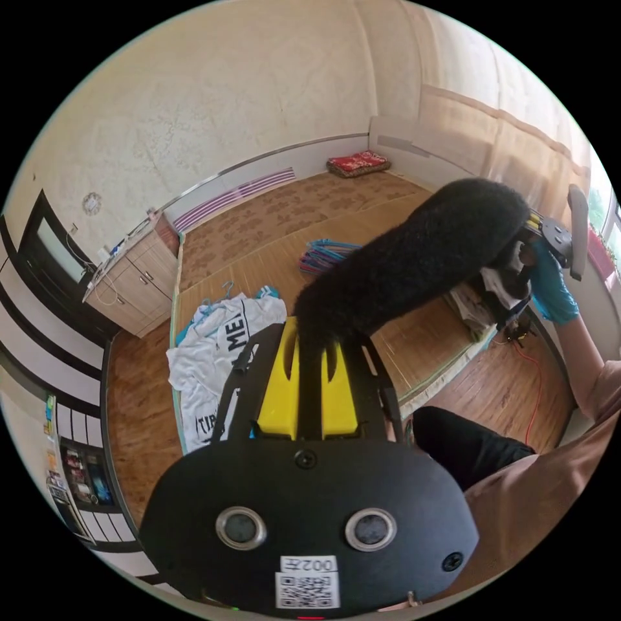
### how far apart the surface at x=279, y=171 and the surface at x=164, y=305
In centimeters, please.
approx 174.3 centimeters

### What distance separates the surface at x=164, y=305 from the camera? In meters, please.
About 1.483 meters from the camera.

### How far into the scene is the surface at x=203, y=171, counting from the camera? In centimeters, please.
113.2 centimeters from the camera.

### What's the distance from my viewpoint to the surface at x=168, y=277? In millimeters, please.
Looks like 1332 millimeters.

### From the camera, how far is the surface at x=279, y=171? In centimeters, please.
Depth: 142.7 centimeters.

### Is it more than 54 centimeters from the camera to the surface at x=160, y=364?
Yes

